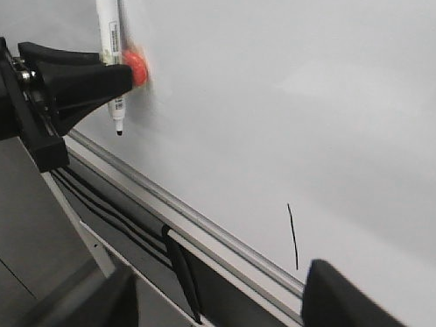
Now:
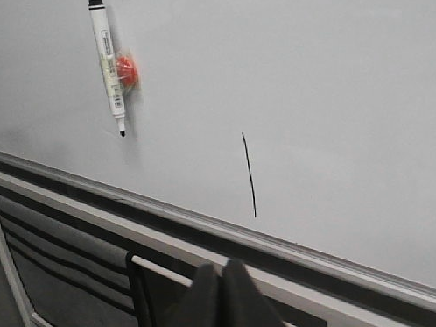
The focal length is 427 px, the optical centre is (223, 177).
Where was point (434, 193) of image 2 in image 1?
out of view
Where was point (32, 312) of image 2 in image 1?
[80, 221]
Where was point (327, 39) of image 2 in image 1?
[412, 166]
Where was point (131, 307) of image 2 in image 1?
[169, 264]
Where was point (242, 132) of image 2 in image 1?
[288, 204]
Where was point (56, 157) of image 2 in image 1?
[81, 127]
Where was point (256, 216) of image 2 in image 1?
[298, 268]
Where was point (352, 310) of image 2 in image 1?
out of view
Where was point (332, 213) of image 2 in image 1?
[385, 306]
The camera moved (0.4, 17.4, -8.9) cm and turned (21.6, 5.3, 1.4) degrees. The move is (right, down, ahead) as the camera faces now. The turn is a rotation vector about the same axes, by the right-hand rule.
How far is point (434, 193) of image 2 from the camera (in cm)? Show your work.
Match in image 1: out of view, so can't triangulate
Estimated depth ≈ 30.2 cm
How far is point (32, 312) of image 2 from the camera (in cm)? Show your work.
Match in image 1: (80, 221)
Lens distortion: small
With the camera's turn undone = (80, 221) rotated by (-21.6, -5.3, -1.4) degrees = (16, 410)
Parallax in y = 410 - 312 = 98 px
Pixels from centre = 410 - 177 = 233 px
Depth = (focal length · move down - pixels from centre · move ahead) / parallax = (427 · 17.4 - 233 · (-8.9)) / 98 = (7429.8 - (-2073.7)) / 98 = 9503.5 / 98 = 97.0 cm
